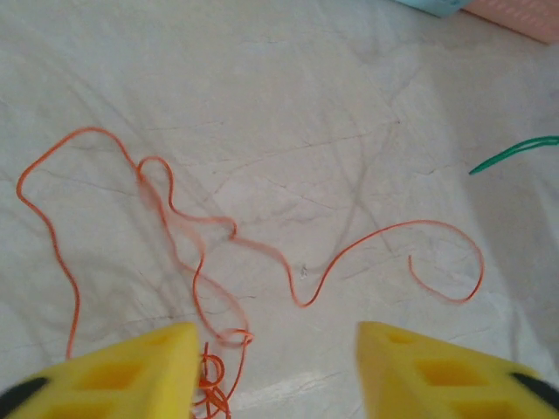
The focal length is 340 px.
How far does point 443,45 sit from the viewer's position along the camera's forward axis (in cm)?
33.8

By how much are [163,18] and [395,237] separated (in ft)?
0.74

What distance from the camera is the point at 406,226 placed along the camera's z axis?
27.9 centimetres

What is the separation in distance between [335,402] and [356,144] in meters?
0.19

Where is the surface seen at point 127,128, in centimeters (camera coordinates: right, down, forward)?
(-8.4, -4.7, 19.6)

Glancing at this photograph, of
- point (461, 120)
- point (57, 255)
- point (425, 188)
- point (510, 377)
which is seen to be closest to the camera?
point (510, 377)

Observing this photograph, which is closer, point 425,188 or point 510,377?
point 510,377

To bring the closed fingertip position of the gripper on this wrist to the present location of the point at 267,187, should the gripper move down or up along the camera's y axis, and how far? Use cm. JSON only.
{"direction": "up", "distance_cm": 5.1}

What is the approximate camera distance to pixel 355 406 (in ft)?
0.76

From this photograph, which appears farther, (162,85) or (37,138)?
(162,85)

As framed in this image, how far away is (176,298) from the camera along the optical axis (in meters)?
0.19

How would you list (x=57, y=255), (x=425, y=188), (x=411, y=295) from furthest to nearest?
(x=425, y=188)
(x=411, y=295)
(x=57, y=255)

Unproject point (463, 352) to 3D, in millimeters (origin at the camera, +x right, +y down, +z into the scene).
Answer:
(39, 30, 71)

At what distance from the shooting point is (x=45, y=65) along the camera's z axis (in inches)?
7.16

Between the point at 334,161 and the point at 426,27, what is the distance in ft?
0.62

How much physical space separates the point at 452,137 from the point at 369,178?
118 mm

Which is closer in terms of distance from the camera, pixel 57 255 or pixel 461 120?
pixel 57 255

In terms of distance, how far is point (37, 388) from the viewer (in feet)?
0.20

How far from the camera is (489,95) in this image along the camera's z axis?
361mm

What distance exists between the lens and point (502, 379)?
0.201ft

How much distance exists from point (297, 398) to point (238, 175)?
5.77 inches

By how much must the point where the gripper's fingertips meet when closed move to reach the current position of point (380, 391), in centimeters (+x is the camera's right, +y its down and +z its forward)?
(2.2, 0.5, -1.8)

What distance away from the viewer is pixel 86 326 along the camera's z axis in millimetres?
172

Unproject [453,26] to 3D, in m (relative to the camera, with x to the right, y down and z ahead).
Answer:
(0.185, -0.190, 0.351)

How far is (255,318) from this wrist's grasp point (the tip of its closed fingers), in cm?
12.4

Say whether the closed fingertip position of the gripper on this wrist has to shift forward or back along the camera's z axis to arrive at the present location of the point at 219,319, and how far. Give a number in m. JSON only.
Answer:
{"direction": "forward", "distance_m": 0.109}

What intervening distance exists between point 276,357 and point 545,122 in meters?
0.42
